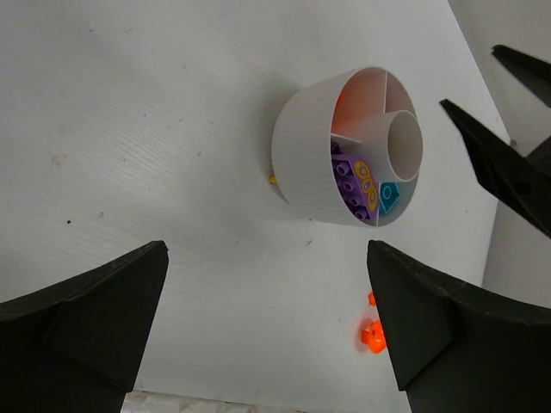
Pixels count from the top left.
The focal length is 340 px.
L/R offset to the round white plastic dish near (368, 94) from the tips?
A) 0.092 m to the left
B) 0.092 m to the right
B
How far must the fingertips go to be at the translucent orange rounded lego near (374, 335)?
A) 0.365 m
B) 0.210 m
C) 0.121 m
A
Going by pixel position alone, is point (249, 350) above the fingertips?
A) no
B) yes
A
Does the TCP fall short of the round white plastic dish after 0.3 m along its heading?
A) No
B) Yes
A
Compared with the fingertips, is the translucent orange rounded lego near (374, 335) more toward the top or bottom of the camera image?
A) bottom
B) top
A
